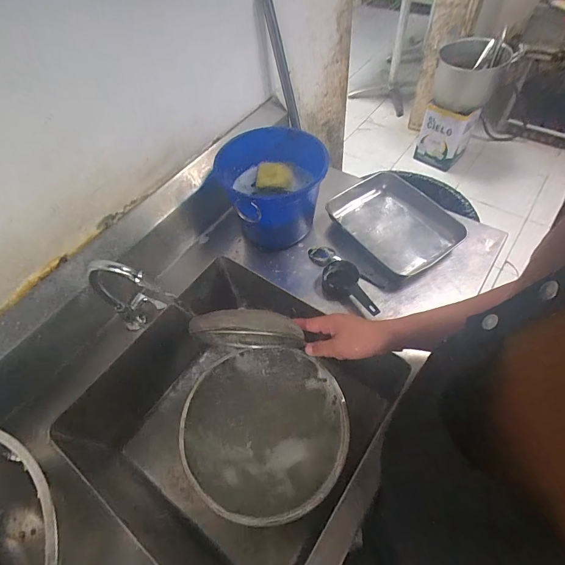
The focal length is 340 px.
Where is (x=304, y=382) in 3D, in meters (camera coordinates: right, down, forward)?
(0.044, 0.200, 0.681)

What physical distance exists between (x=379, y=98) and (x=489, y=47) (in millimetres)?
602

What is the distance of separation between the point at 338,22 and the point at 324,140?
31.2 centimetres

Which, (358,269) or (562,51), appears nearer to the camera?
(358,269)

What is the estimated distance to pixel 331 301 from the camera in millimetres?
658

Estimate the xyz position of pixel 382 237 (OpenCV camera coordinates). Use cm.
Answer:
(21.3, -9.7, 73.0)

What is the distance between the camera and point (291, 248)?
0.735 meters

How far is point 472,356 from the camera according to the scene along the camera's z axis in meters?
0.473

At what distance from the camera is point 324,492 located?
0.579 metres

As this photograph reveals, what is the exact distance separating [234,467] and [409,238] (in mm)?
557

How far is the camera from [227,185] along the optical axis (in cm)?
72.9

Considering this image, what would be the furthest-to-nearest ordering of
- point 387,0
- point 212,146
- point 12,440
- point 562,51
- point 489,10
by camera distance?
point 387,0
point 489,10
point 562,51
point 212,146
point 12,440

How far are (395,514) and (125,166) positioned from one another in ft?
2.312

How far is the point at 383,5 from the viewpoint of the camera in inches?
83.92

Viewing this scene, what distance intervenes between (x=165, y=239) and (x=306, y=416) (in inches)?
17.97

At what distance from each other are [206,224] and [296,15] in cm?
42.0

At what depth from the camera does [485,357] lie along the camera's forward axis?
0.467 meters

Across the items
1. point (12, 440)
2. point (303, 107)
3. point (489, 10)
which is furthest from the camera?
point (489, 10)

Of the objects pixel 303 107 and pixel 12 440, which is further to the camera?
pixel 303 107

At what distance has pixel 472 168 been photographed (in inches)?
68.56

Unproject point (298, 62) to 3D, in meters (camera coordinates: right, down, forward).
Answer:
(0.035, -0.474, 0.736)

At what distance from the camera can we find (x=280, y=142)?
0.712 meters

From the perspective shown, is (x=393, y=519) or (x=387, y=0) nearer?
(x=393, y=519)
